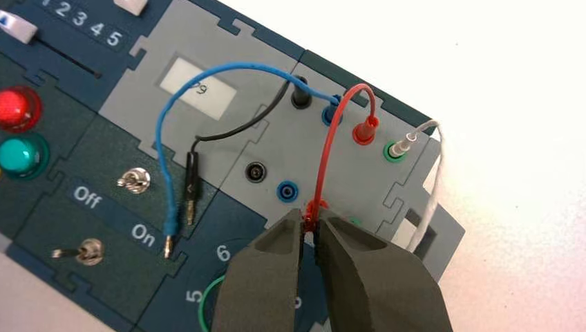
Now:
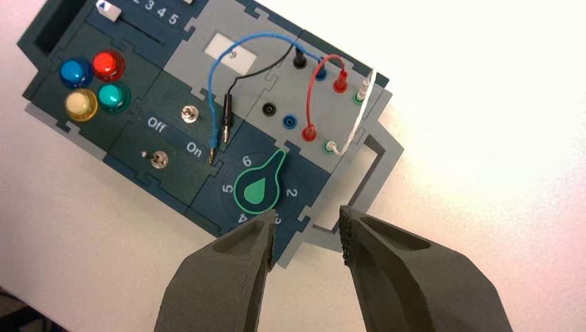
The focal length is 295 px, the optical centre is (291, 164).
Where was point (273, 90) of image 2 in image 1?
[262, 142]
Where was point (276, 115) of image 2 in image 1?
[267, 181]
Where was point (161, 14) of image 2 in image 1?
[96, 32]
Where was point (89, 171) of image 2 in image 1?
hidden
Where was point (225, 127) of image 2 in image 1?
[190, 201]
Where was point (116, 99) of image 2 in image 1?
[28, 159]
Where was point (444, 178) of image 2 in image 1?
[504, 246]
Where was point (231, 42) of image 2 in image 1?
[199, 70]
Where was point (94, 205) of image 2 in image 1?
[23, 289]
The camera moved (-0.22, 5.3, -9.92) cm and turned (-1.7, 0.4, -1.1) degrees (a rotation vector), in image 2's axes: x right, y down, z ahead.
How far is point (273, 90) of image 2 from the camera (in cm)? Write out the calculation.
Same point in image 1: (262, 142)
Lens distortion: small
Corrected for the turn = (262, 142) rotated by (1.7, -0.4, 1.1) degrees = (260, 133)
Shift in y = 133 − 90 = 43 px
Pixels from centre = 133 − 164 = -31 px
Depth = (focal length × move down − pixels from centre × move ahead) ÷ shift = (295 × 5.3 − (-31) × (-9.92)) ÷ 43 = (1563.5 − 307.52) ÷ 43 = 1255.98 ÷ 43 = 29.2 cm
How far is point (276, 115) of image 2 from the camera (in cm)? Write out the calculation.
Same point in image 1: (267, 181)
Lens distortion: small
Corrected for the turn = (267, 181) rotated by (1.7, -0.4, 1.1) degrees = (265, 172)
Shift in y = 172 − 115 = 57 px
Pixels from centre = 172 − 164 = 8 px
Depth = (focal length × move down − pixels from centre × move ahead) ÷ shift = (295 × 5.3 − 8 × (-9.92)) ÷ 57 = (1563.5 − (-79.36)) ÷ 57 = 1642.86 ÷ 57 = 28.8 cm
